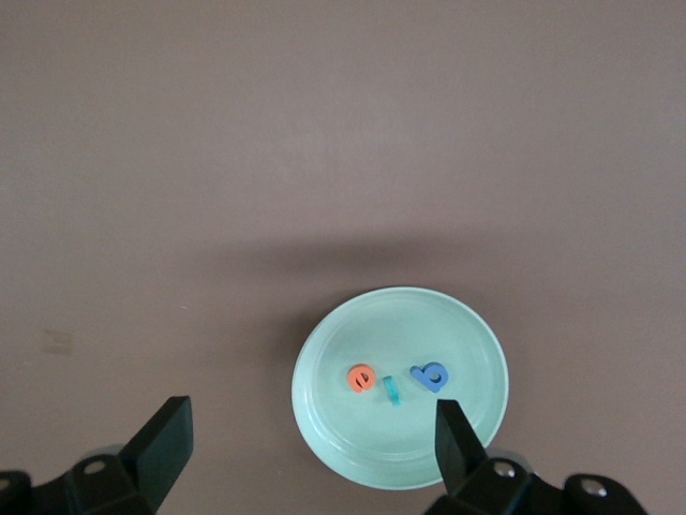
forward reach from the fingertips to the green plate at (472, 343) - 0.212 m
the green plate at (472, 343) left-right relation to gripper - Right
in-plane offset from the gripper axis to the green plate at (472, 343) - Right: 0.129 m; down: 0.043 m
